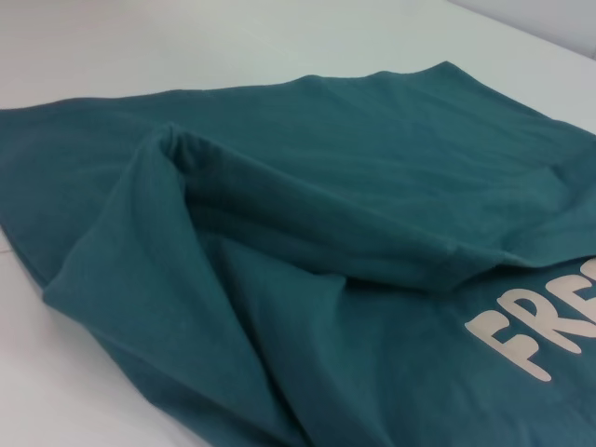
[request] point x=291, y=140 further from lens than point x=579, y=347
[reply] Yes.
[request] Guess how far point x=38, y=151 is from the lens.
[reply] ~380 mm.
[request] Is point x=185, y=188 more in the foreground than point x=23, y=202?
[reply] Yes.
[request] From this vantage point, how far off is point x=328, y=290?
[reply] ~279 mm.
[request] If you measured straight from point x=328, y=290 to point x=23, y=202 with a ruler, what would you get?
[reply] ~186 mm.
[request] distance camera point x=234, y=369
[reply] ~233 mm.
